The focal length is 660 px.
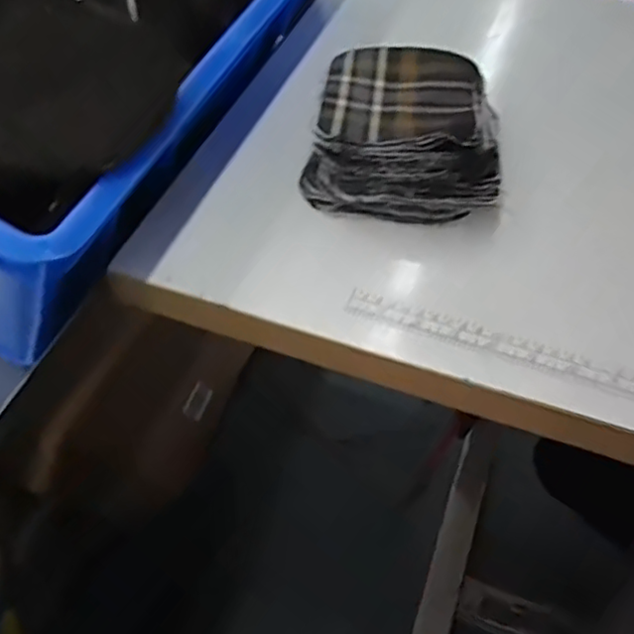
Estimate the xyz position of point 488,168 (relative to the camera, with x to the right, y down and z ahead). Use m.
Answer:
(0.123, -0.107, 0.471)

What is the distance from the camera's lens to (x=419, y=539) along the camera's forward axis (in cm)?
110.9

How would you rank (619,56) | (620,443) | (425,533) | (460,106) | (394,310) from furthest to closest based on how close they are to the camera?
(425,533) > (619,56) > (460,106) > (394,310) > (620,443)

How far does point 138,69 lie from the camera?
0.436m

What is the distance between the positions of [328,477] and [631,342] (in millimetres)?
557

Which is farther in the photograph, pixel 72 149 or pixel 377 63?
pixel 377 63

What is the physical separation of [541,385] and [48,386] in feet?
1.954

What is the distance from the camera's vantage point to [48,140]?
0.404m

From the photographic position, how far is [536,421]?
410mm

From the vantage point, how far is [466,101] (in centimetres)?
50.1

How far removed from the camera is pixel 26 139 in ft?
1.316

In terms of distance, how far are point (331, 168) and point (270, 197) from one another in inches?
2.18

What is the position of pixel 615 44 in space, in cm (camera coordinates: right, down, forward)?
(31.1, -28.4, 68.2)

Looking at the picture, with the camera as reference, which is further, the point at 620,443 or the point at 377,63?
the point at 377,63

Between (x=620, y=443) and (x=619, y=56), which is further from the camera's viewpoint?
(x=619, y=56)

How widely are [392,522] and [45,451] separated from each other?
0.587m

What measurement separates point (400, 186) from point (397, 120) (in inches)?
2.05

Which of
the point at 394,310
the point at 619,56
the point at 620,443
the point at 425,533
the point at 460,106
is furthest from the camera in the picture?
the point at 425,533

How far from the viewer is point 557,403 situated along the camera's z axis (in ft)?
1.306

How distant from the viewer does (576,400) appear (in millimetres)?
397

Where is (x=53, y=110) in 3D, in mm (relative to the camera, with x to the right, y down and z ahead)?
(-161, -126, 405)

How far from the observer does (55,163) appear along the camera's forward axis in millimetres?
407

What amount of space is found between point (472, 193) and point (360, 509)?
0.790 metres
